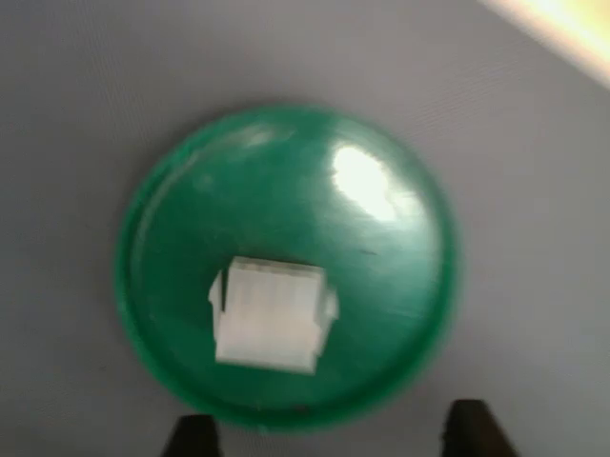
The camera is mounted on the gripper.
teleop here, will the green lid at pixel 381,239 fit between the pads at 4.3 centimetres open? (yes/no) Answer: No.
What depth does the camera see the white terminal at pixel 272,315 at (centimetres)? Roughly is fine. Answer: Roughly 16 centimetres.
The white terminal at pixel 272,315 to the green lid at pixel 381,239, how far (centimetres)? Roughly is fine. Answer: Roughly 4 centimetres.
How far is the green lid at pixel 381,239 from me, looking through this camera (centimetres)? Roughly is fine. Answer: Roughly 17 centimetres.
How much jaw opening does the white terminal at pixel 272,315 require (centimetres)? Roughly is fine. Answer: Roughly 3 centimetres.
